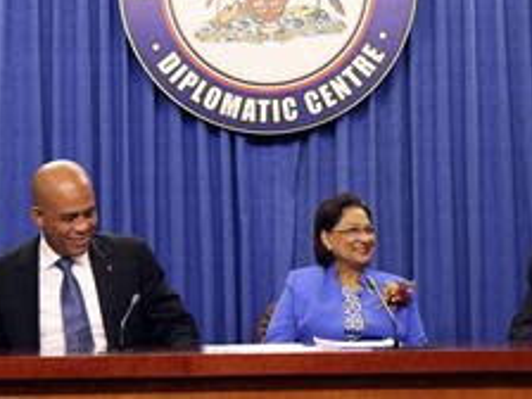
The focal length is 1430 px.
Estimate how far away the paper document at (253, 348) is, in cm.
286.7
